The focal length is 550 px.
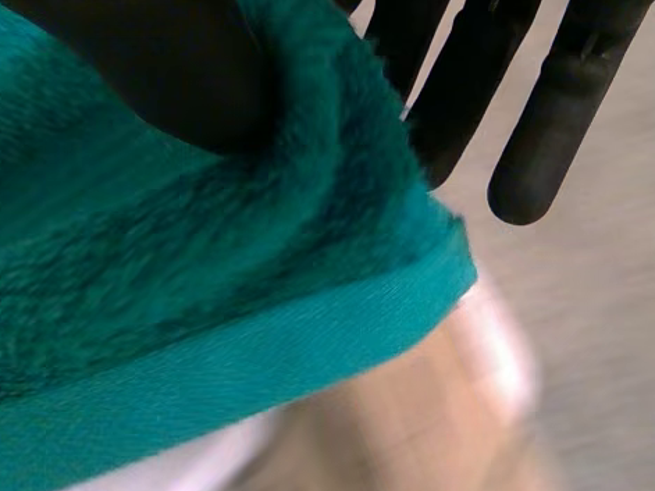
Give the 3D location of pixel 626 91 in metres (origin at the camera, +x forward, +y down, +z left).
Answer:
(0.507, -0.149, -0.290)

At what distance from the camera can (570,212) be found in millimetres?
571

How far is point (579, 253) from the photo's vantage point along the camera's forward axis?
583mm

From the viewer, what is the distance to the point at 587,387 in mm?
633

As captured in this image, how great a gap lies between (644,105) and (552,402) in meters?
0.361

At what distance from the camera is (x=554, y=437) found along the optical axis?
0.676 metres

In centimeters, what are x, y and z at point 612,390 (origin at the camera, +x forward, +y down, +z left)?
(62.0, 16.5, -32.6)

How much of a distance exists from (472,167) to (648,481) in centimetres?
42.5

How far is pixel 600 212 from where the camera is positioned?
55.7cm

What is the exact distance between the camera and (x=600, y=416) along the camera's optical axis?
0.639 m

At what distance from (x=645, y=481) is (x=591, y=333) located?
199 mm

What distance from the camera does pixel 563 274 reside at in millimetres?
598

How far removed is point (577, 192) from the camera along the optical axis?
1.839 feet

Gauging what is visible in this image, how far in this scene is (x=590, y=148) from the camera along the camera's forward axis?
539 mm

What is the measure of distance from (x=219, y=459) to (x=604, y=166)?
0.453 meters

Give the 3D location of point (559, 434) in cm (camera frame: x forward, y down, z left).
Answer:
(67.1, 23.1, -28.4)
